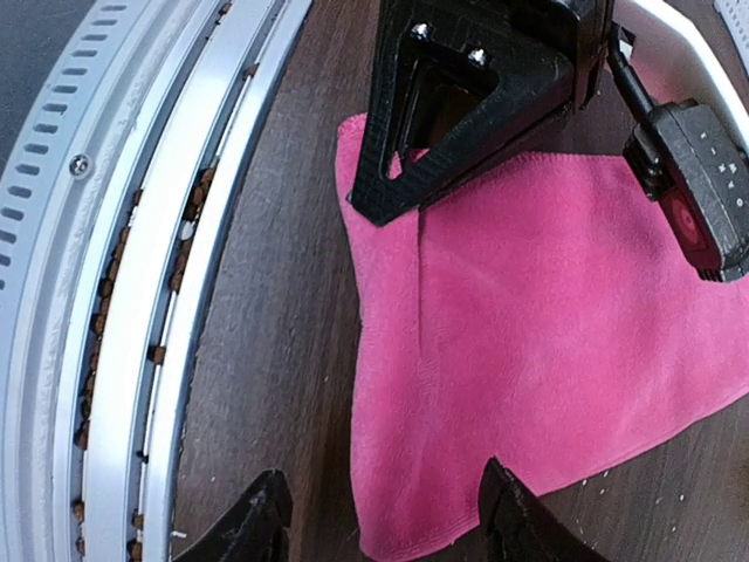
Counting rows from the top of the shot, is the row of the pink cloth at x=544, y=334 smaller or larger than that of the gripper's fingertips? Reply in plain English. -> The row number is smaller for the pink cloth at x=544, y=334.
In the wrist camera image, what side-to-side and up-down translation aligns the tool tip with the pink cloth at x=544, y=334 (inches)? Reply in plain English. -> Needs 2.6 inches right and 0.1 inches up to point at the pink cloth.
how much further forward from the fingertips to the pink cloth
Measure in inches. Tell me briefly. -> About 2.8 inches.
